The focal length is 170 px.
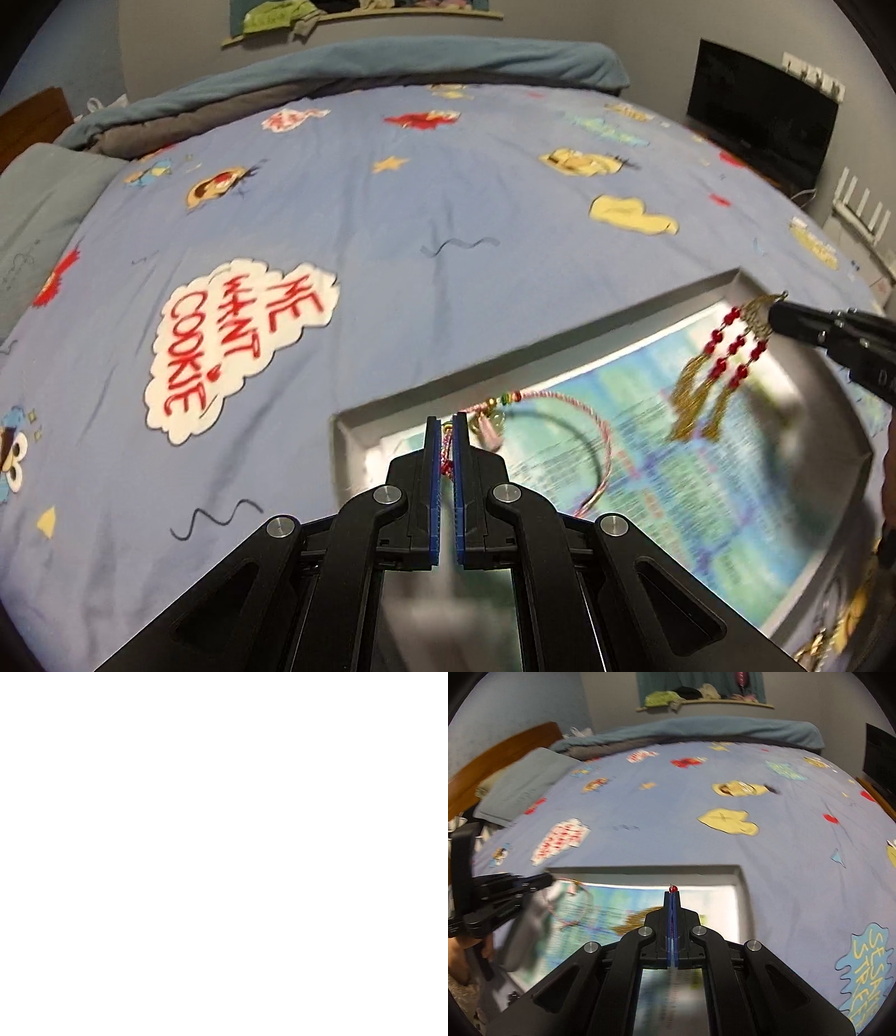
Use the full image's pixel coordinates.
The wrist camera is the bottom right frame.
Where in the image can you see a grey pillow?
[524,784]

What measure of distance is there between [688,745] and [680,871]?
31.92 inches

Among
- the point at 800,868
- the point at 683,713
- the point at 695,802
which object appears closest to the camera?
the point at 800,868

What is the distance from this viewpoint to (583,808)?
42.7 centimetres

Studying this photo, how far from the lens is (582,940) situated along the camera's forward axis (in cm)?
17.1

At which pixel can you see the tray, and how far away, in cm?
(644,872), 19.8 cm

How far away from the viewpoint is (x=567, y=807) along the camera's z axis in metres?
0.466

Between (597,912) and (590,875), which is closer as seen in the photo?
(597,912)

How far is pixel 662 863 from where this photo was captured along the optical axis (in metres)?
0.234

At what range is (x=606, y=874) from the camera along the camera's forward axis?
0.697ft

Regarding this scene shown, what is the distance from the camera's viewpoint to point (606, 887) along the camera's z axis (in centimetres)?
22.3

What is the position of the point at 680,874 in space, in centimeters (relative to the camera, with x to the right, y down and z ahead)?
(1.1, 2.0, 18.9)

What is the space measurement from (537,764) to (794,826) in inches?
49.03

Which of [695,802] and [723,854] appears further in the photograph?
[695,802]

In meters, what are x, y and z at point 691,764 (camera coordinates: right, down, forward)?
(0.074, -0.311, 0.525)

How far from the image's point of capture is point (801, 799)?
28.9 centimetres

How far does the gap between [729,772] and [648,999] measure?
521 millimetres

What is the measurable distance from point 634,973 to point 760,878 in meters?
0.180

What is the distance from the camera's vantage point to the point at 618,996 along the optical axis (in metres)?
0.042
